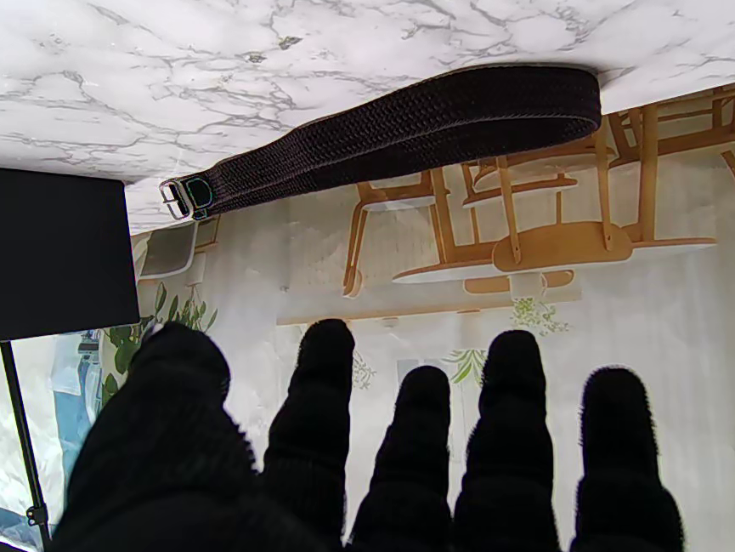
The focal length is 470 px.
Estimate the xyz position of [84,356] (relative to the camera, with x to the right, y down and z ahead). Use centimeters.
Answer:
(-72.4, 20.9, 121.5)

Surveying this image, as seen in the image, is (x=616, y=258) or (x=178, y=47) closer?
(x=178, y=47)

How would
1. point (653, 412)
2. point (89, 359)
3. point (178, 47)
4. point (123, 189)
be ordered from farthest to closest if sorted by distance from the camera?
1. point (89, 359)
2. point (653, 412)
3. point (123, 189)
4. point (178, 47)

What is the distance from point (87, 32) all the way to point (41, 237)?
0.893 ft

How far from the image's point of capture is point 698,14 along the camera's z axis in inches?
9.88

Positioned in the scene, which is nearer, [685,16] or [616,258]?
[685,16]

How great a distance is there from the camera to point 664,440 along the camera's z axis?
0.550 m

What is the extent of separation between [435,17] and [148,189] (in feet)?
1.320

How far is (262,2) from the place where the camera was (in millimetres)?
213

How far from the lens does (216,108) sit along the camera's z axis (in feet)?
1.070

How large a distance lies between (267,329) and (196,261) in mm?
246

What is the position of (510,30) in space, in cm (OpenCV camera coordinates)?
(7.8, -13.4, 25.4)

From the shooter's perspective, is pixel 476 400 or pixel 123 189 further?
pixel 476 400

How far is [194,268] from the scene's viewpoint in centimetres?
95.6

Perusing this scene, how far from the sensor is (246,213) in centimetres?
89.4

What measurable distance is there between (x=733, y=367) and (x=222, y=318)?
2.626 feet

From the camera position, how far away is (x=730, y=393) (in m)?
0.530

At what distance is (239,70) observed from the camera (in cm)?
27.6

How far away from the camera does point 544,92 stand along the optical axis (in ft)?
0.975

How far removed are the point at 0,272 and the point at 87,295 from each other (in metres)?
0.070

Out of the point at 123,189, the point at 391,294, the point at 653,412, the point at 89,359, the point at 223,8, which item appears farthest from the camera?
the point at 89,359

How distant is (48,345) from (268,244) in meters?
0.843

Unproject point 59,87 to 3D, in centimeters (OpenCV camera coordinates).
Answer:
(-17.5, -10.7, 27.4)
